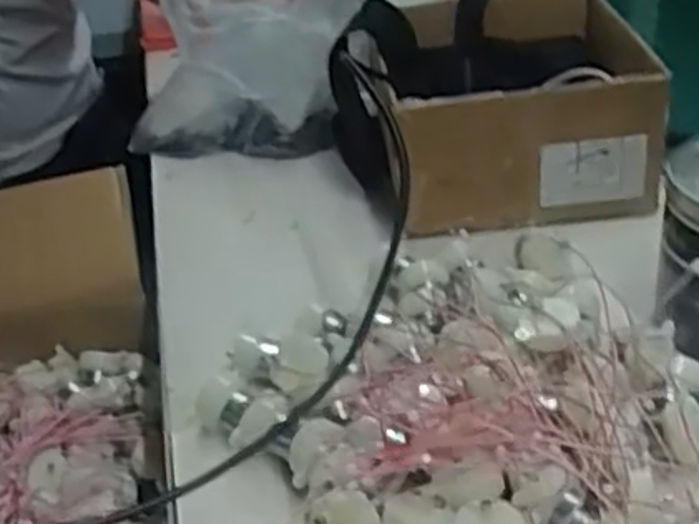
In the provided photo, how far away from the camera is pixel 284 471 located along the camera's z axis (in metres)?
0.492

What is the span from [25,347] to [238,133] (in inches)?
9.56

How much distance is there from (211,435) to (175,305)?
0.575 ft

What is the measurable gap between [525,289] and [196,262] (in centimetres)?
25.3

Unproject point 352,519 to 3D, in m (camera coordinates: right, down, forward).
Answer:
(0.002, 0.115, 0.433)

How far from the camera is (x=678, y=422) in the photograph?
0.476 metres

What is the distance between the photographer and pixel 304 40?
0.765 m

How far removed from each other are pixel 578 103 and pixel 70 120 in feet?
2.522

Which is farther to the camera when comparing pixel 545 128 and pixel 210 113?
pixel 210 113

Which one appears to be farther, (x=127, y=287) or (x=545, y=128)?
(x=127, y=287)

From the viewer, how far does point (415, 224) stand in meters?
0.689

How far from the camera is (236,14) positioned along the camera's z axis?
0.807 metres

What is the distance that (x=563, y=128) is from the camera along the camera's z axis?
65.1 cm

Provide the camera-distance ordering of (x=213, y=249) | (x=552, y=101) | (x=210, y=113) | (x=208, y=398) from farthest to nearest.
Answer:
1. (x=210, y=113)
2. (x=213, y=249)
3. (x=552, y=101)
4. (x=208, y=398)

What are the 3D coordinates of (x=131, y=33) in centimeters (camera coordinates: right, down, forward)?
(-32.0, -33.5, 147.6)

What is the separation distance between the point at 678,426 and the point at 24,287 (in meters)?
0.516

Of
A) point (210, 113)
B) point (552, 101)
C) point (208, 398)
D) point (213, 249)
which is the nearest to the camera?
point (208, 398)

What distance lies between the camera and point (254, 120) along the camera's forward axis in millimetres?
828

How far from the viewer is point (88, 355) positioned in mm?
751

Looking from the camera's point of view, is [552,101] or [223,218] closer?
[552,101]

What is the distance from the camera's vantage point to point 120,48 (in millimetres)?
1504

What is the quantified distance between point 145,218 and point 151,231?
1.49 inches

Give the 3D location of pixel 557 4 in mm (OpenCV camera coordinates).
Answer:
(165, -205, 792)
